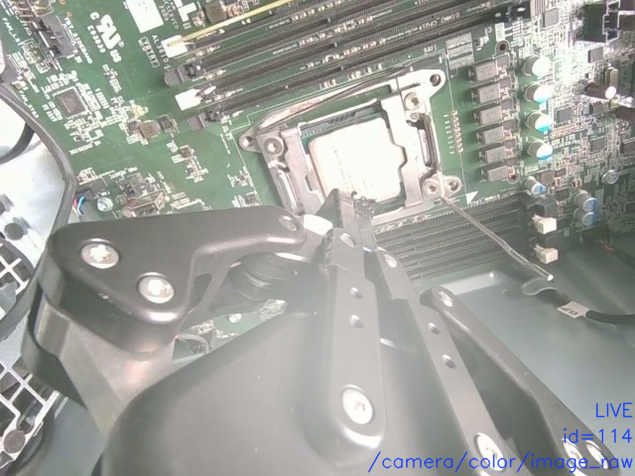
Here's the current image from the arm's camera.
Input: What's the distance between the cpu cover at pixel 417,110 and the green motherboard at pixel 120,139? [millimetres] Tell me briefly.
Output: I'd say 147mm.
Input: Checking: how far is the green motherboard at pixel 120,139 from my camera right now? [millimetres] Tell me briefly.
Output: 195mm, roughly.
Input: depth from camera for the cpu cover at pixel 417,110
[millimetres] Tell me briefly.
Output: That's 186mm.
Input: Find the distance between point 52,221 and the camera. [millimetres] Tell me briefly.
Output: Point 52,221 sits about 232mm away.
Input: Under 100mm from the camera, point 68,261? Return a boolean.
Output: true
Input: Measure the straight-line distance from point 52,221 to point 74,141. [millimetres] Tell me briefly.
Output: Close to 65mm.
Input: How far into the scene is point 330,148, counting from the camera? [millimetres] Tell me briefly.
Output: That's 191mm.
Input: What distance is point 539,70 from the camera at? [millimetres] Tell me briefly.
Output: Looks like 175mm.
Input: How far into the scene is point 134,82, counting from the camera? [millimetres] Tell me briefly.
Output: Maybe 182mm.
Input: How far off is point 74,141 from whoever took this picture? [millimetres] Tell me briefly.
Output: I'd say 195mm.
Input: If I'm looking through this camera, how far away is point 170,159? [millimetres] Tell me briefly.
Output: Its depth is about 200mm.
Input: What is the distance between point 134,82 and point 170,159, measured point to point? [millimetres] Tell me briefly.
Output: ~38mm
